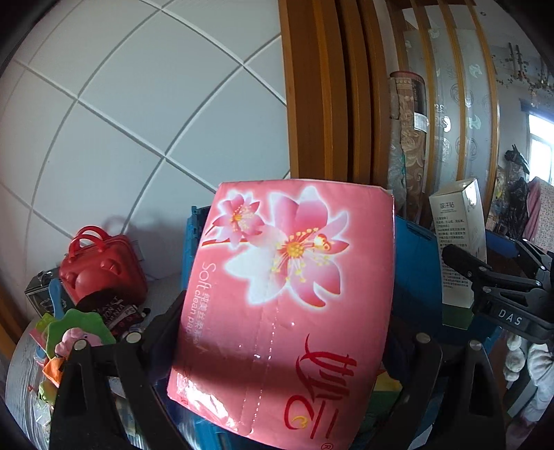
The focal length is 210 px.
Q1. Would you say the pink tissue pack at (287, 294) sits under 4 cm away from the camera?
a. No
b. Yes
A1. a

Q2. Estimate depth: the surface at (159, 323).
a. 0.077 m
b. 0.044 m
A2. a

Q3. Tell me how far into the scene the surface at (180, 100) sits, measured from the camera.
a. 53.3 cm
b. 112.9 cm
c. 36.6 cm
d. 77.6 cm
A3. a

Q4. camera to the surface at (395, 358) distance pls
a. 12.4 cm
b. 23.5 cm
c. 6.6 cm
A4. c

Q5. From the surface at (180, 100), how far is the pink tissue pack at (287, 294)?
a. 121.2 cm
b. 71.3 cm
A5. b

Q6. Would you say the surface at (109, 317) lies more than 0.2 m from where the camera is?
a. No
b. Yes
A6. b

